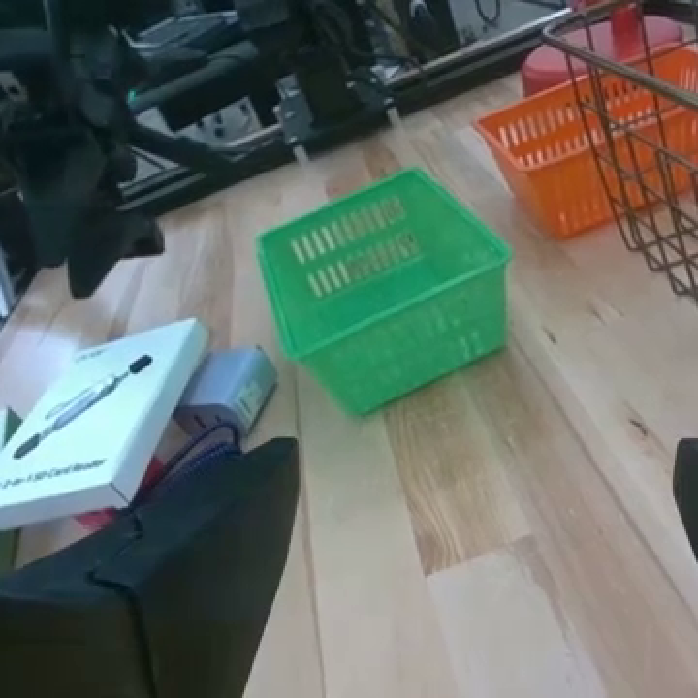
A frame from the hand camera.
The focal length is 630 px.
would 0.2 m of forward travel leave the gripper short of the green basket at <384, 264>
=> yes
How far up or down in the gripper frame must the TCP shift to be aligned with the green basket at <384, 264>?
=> 0.036 m down
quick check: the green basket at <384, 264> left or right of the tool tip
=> left
